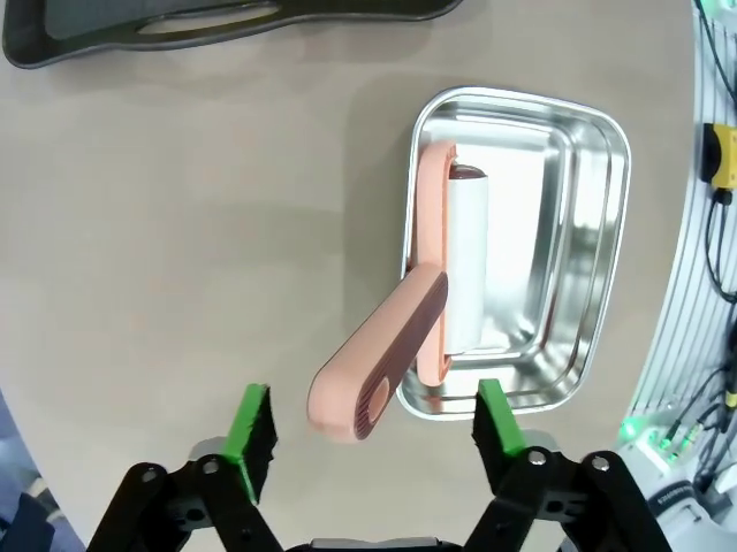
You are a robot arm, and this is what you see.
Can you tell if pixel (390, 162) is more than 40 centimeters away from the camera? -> No.
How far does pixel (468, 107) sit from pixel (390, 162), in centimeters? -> 5.7
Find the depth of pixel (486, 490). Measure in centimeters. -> 35.0
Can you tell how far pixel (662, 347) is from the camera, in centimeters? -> 49.4
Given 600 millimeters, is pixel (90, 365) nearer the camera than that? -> Yes.
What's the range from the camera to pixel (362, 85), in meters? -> 0.222
